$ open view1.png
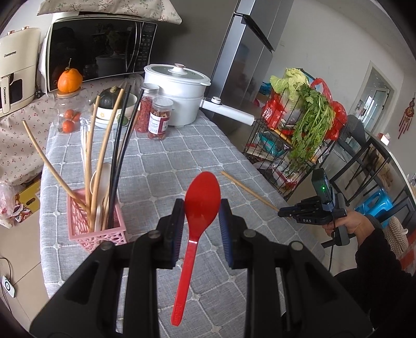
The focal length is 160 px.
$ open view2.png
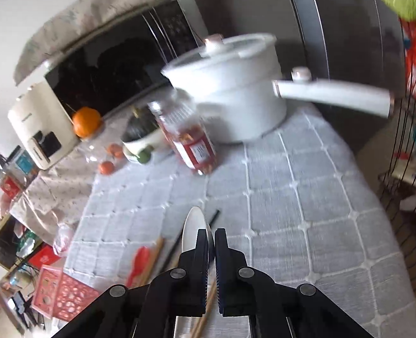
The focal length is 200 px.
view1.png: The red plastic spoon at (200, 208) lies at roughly 11.6 centimetres from the camera.
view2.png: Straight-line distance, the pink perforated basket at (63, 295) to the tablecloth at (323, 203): 36.8 centimetres.
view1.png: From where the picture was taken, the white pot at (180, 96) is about 44.8 centimetres away.
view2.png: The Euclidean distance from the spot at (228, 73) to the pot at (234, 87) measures 2.8 centimetres.
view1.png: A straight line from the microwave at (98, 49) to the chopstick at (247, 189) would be 67.0 centimetres long.
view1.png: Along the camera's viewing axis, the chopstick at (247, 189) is 40.9 centimetres out.
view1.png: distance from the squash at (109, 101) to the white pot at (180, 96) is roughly 21.6 centimetres
